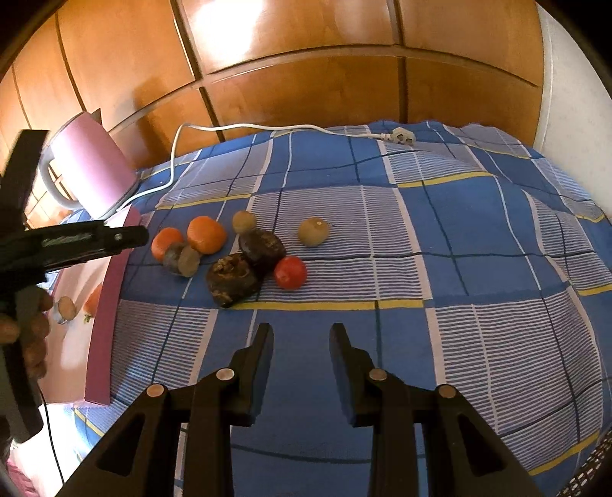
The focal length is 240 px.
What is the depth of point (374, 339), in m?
0.15
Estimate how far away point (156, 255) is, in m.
0.21
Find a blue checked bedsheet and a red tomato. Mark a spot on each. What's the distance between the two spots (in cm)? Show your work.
Blue checked bedsheet: at (464, 261), depth ~ 17.2 cm
Red tomato: at (290, 271), depth ~ 17.6 cm
Offset in the image plane ~ 15.3 cm
Depth offset = 17.6 - 17.2 = 0.4 cm
Total distance = sqrt(offset in the image plane**2 + depth offset**2) = sqrt(15.3**2 + 0.4**2) = 15.3 cm
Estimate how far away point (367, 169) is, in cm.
27.2
